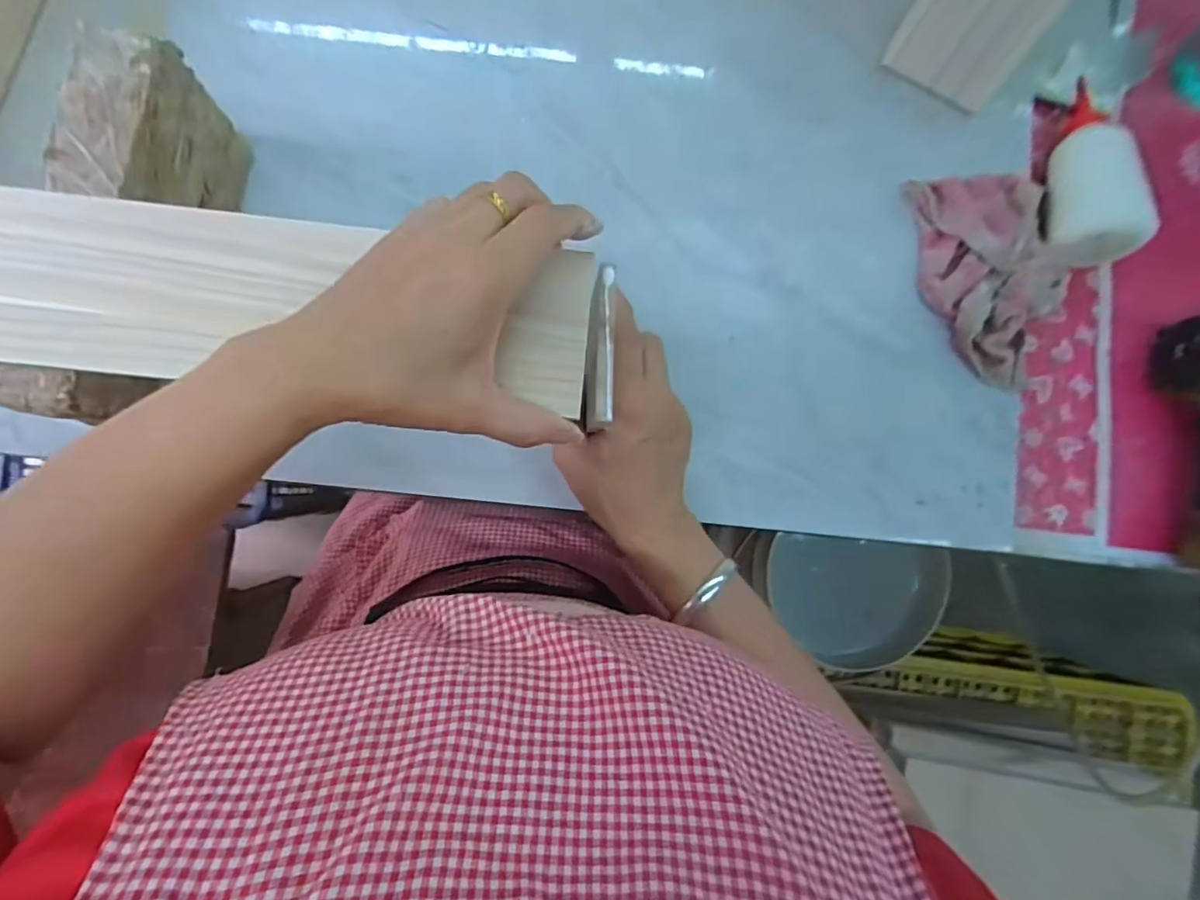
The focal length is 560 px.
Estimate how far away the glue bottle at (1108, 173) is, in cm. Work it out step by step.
Opposite edges: (1079, 79), (1134, 252)
True span ≈ 14.5 cm
Span in the image = √((1134 - 1079)² + (252 - 79)²) = 182 px
Distance from the camera = focal length · true span / span in the image = 560 · 14.5 / 182 = 44.6 cm
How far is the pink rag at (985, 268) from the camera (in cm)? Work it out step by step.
Opposite edges: (1003, 173), (1003, 390)
True span ≈ 16.5 cm
Span in the image = 390 - 173 = 217 px
Distance from the camera = focal length · true span / span in the image = 560 · 16.5 / 217 = 42.6 cm
